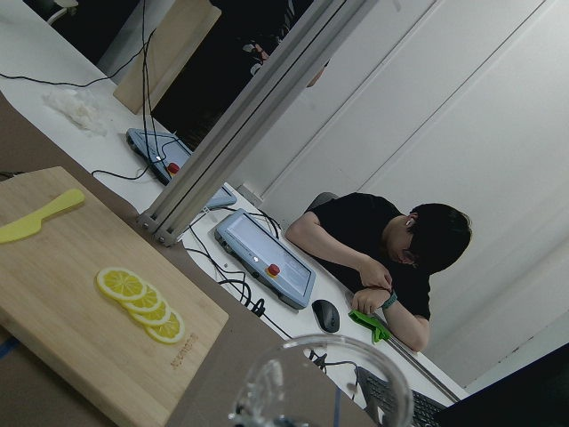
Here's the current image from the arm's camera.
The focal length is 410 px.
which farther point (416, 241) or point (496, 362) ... Point (496, 362)
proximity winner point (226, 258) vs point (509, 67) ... Point (226, 258)
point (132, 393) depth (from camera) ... 0.4 metres
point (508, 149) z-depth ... 2.3 metres
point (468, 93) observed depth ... 2.3 metres
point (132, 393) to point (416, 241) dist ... 1.1 metres
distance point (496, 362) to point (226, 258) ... 1.7 metres
